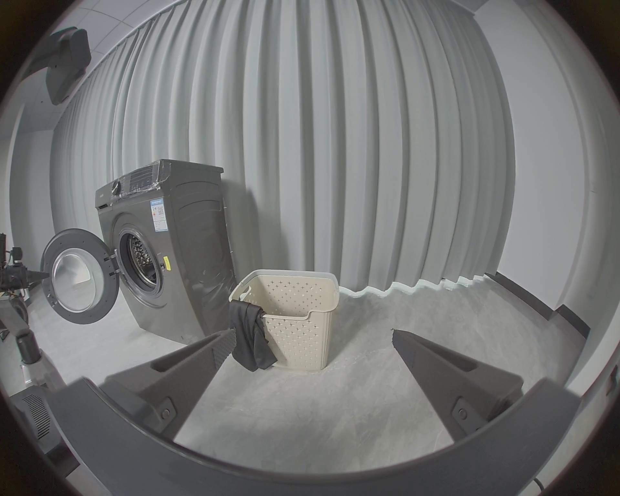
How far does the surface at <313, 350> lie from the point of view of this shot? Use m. That's 0.552 meters.
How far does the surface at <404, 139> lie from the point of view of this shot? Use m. That's 0.779 meters.
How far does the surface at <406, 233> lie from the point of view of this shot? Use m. That's 1.016 meters.
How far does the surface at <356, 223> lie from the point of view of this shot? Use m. That's 0.985 meters.
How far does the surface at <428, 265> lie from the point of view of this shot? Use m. That's 1.098 meters.
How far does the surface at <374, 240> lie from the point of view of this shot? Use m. That's 1.045 meters.
